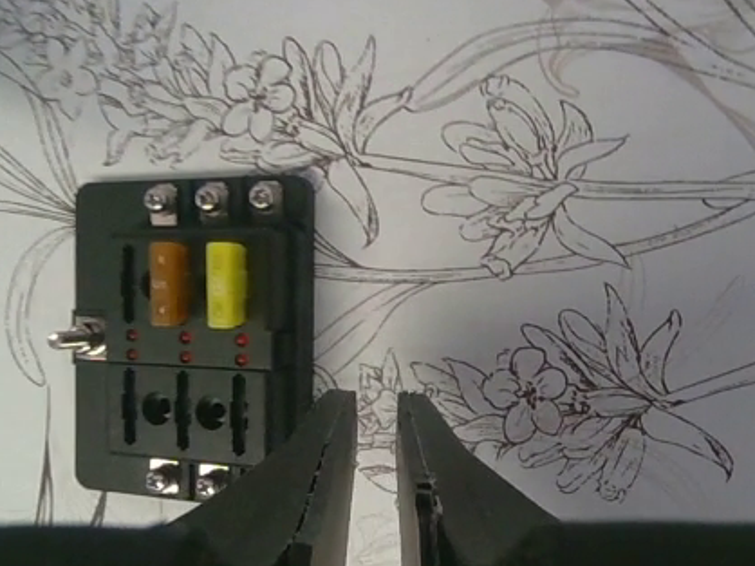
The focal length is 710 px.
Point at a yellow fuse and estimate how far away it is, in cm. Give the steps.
Pixel: (226, 283)
Opposite edges: (227, 243), (227, 330)
Size in the image = 330 - 243 = 87 px
Physical size ≈ 1.9 cm
Depth = focal length · physical size / size in the image = 710 · 1.9 / 87 = 15.5 cm
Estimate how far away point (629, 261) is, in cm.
15.9
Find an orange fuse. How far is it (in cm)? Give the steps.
Pixel: (168, 283)
Opposite edges: (169, 243), (169, 326)
Size in the image = 326 - 243 = 83 px
Physical size ≈ 1.9 cm
Depth = focal length · physical size / size in the image = 710 · 1.9 / 83 = 16.3 cm
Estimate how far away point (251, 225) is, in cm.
17.3
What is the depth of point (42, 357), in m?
0.208
